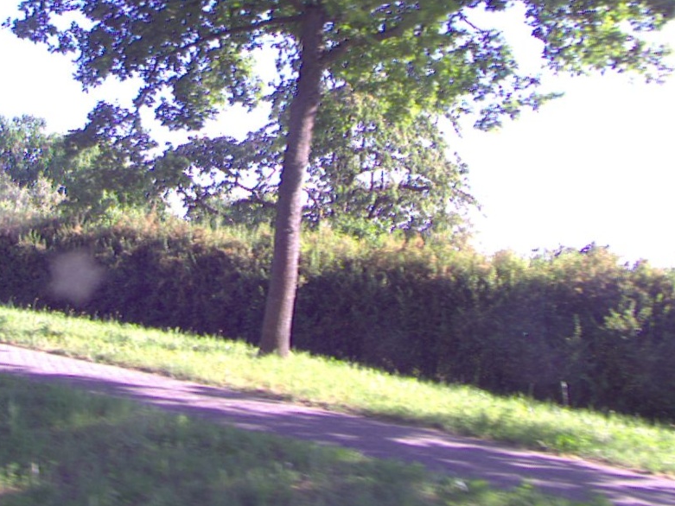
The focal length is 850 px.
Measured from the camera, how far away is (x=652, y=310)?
13969mm

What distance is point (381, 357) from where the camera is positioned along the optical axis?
1507cm

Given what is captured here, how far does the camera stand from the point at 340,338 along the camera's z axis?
1590cm

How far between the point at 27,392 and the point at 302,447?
2.46 metres

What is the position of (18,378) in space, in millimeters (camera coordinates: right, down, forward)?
(-3144, 1196, 8013)

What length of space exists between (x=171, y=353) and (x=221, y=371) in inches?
62.1

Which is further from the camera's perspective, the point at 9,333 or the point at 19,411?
the point at 9,333

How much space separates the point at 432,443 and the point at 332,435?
1.02 metres

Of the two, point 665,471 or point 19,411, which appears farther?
point 665,471

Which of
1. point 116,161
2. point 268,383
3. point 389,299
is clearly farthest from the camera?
point 389,299

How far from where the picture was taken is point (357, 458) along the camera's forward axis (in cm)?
671

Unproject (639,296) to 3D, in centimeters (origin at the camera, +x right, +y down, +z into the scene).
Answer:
(458, 67, 1436)

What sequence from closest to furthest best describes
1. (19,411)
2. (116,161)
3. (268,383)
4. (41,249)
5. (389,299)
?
(19,411), (268,383), (116,161), (389,299), (41,249)

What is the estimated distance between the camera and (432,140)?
26.5m

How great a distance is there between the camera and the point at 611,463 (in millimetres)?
8332

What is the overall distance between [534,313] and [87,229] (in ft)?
35.4

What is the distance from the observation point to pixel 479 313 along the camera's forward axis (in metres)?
14.7

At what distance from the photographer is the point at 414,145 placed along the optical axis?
23533 mm

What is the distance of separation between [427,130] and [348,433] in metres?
18.7

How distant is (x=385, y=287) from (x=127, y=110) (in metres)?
5.48

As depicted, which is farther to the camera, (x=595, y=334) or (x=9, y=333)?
(x=595, y=334)

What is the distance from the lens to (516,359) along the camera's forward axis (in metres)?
14.3

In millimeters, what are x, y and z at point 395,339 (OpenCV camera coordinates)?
(945, 1448, 15152)
